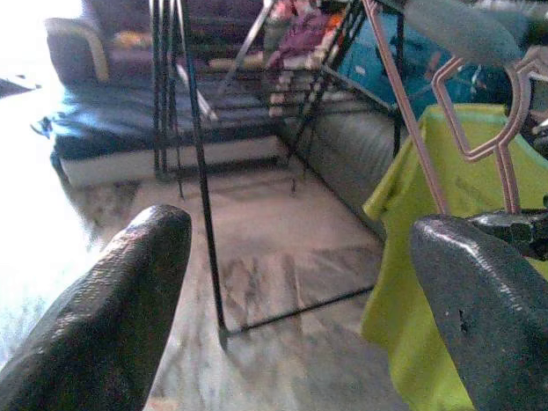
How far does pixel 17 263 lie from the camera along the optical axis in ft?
3.383

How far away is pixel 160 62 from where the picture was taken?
3.334ft

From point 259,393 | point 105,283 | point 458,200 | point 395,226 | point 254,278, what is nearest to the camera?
point 105,283

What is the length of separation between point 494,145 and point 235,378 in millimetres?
777

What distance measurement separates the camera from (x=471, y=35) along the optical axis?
0.663ft

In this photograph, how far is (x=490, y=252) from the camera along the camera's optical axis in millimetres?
72

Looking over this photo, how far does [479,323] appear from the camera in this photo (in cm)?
7.0

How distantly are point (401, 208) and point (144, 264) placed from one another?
1.829 ft

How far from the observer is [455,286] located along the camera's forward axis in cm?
7.9

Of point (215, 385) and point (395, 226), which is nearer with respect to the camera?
point (395, 226)

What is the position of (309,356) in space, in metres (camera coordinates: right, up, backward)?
(0.090, -0.386, -0.908)

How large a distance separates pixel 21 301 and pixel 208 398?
22.05 inches

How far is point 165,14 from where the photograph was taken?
2.975ft

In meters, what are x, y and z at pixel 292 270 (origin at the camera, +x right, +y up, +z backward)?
(0.059, -0.206, -1.134)

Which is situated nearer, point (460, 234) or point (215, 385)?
point (460, 234)

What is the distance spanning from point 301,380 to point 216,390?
0.201m

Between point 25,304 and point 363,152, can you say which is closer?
point 25,304

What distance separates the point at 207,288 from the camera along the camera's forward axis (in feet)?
3.420

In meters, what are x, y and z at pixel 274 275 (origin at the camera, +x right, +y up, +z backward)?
(0.003, -0.215, -1.109)

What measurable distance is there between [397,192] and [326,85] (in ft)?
2.550

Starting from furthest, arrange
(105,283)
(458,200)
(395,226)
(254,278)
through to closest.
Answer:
(254,278)
(395,226)
(458,200)
(105,283)

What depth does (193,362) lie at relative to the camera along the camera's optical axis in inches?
34.08

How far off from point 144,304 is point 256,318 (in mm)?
958
